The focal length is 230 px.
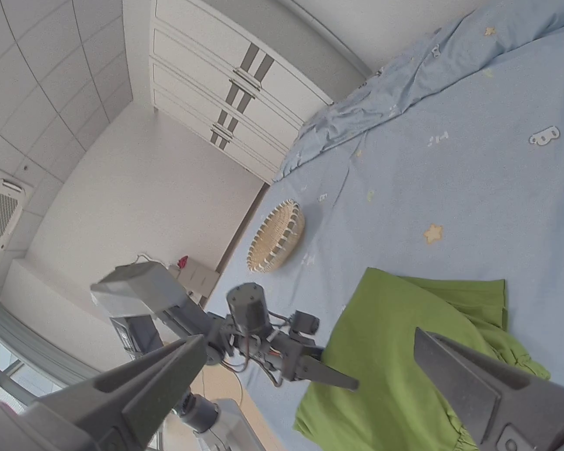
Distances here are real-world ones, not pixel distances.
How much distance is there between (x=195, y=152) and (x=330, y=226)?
11.983 ft

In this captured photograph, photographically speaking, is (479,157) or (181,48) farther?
(181,48)

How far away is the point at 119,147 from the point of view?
3.209 metres

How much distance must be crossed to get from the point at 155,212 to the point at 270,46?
3036 millimetres

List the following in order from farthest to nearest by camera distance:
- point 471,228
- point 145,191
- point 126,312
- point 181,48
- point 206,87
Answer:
1. point 145,191
2. point 206,87
3. point 181,48
4. point 126,312
5. point 471,228

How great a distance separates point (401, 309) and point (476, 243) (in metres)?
0.139

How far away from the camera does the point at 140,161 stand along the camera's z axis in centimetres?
332.2

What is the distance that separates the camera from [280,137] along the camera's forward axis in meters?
1.916

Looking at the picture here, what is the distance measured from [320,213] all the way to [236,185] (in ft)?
10.996

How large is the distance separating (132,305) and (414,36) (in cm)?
188.2

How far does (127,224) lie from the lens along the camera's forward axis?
3188 mm

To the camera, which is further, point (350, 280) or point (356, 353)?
point (350, 280)

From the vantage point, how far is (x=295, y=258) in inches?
26.23

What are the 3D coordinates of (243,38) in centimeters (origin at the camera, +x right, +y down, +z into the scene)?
(-26.7, -116.4, 116.4)

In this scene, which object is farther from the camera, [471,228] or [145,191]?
[145,191]

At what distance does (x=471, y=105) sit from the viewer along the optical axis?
350 mm

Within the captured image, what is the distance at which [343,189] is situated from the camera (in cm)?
64.9

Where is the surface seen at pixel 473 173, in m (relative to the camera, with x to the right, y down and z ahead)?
(0.314, -0.088, 0.291)

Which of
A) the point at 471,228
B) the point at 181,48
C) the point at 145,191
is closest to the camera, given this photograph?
the point at 471,228

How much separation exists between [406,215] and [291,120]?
1520mm

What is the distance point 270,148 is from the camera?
2.136m

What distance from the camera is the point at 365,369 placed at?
0.834 feet

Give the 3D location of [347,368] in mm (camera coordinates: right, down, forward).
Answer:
(87, 199, 274)
